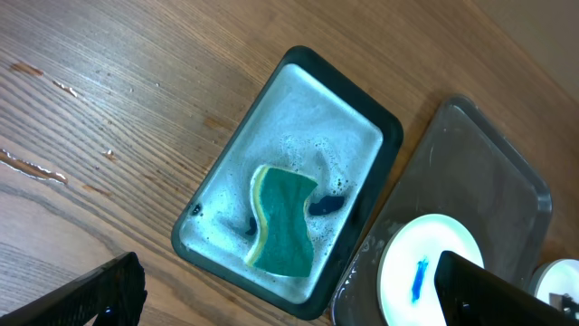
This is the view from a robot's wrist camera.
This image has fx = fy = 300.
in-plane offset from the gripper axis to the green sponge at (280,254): 1.0 cm to the left / 16.5 cm down.
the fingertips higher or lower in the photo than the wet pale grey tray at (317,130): Lower.
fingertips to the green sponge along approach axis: 18.1 cm.
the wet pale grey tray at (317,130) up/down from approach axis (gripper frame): 5.7 cm down.
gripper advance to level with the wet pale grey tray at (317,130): 28.9 cm.
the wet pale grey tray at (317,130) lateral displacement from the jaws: 3.5 cm to the right.
